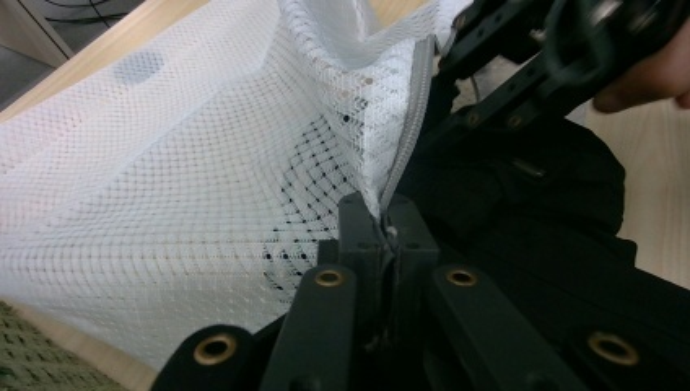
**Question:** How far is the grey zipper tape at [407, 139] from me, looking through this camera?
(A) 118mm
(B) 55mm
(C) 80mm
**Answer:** (A) 118mm

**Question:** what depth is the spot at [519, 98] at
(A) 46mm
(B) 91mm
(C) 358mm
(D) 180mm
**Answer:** (D) 180mm

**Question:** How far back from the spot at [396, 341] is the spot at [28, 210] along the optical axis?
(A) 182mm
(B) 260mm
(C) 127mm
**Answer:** (A) 182mm

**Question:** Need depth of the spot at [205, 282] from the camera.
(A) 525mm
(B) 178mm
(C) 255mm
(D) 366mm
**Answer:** (B) 178mm

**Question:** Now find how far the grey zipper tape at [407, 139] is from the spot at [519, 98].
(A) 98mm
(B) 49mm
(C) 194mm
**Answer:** (A) 98mm

